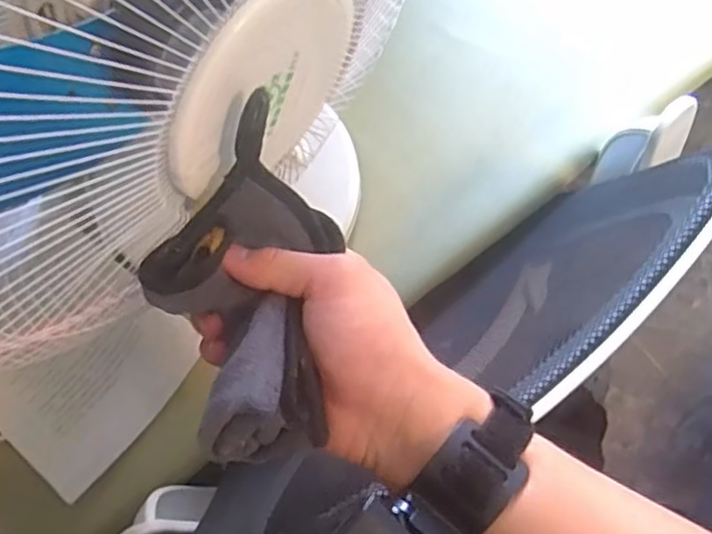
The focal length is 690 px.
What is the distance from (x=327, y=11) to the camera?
31.4 centimetres

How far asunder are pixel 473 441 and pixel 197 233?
0.16 metres

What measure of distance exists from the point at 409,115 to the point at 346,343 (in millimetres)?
424

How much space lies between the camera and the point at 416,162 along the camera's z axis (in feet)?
2.19

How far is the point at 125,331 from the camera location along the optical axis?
2.124ft

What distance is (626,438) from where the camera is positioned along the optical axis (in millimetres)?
1250

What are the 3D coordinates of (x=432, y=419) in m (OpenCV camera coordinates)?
(0.033, 0.066, 0.298)

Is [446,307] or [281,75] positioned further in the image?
[446,307]

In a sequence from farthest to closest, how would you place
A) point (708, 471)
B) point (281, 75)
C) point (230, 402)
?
point (708, 471) > point (281, 75) > point (230, 402)

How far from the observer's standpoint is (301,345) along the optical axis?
309mm

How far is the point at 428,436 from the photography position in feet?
0.97

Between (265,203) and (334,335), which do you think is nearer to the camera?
(334,335)

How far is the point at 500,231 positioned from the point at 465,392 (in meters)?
0.38

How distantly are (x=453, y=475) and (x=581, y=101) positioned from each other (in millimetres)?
518

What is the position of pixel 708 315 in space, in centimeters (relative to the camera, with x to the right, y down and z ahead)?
(65.8, 9.1, 129.4)

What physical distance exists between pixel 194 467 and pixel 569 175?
449mm

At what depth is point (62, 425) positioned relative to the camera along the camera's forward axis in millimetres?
631

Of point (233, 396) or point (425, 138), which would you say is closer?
point (233, 396)

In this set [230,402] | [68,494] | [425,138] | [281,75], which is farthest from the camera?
[425,138]

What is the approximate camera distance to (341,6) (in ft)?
1.07

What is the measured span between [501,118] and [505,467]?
0.47 meters

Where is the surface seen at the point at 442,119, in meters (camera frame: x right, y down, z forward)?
(0.086, -0.146, 0.687)

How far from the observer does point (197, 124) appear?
0.947 ft
